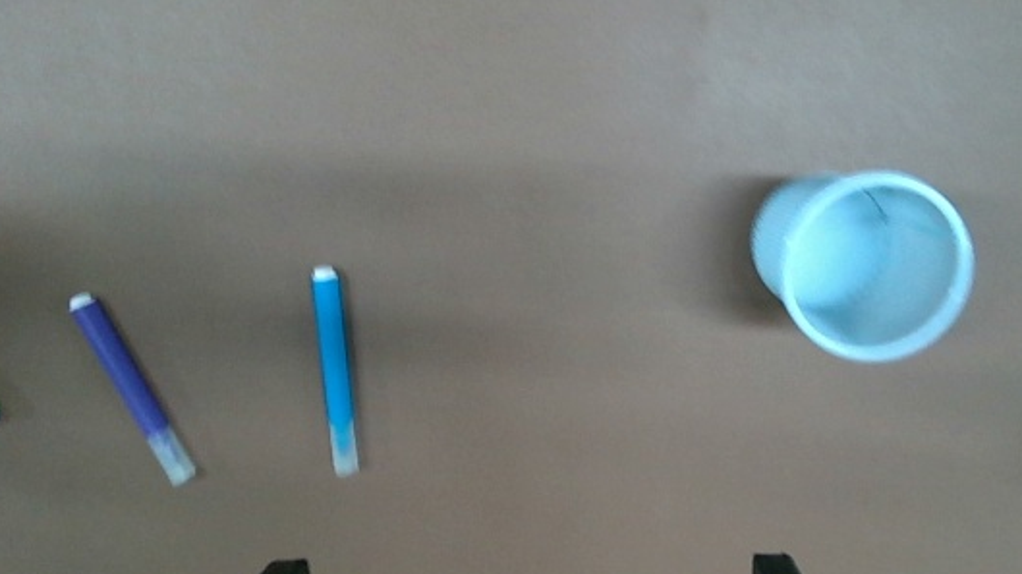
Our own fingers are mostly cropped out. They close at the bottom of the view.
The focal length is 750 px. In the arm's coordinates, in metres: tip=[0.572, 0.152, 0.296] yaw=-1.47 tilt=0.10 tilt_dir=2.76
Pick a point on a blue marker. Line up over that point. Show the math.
Blue marker: at (89, 314)
Spot straight below the gripper: (582, 292)
Offset right in the image ≈ -0.303 m
Offset up in the image ≈ -0.009 m
Image right, in the arm's axes = (cos(yaw), sin(yaw)) = (cos(-1.47), sin(-1.47)) = (0.101, -0.995)
Image up, in the arm's axes = (-sin(yaw), cos(yaw)) = (0.995, 0.101)
Move = offset right * image right + offset up * image up = -0.303 * (0.101, -0.995) + (-0.009) * (0.995, 0.101) = (-0.040, 0.301) m
Target = tip + move = (0.572, 0.152) + (-0.040, 0.301) = (0.532, 0.453) m
Distance to move = sqrt((-0.040)^2 + 0.301^2) = 0.304 m
Lined up to begin with (within 0.02 m)? 0.304 >= 0.02, so no
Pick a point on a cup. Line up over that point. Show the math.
Cup: at (862, 254)
Spot straight below the gripper: (582, 292)
Offset right in the image ≈ 0.168 m
Offset up in the image ≈ 0.023 m
Image right, in the arm's axes = (cos(yaw), sin(yaw)) = (cos(-1.47), sin(-1.47)) = (0.101, -0.995)
Image up, in the arm's axes = (-sin(yaw), cos(yaw)) = (0.995, 0.101)
Move = offset right * image right + offset up * image up = 0.168 * (0.101, -0.995) + 0.023 * (0.995, 0.101) = (0.040, -0.165) m
Target = tip + move = (0.572, 0.152) + (0.040, -0.165) = (0.612, -0.013) m
Distance to move = sqrt(0.040^2 + (-0.165)^2) = 0.170 m
Lined up to begin with (within 0.02 m)? 0.170 >= 0.02, so no
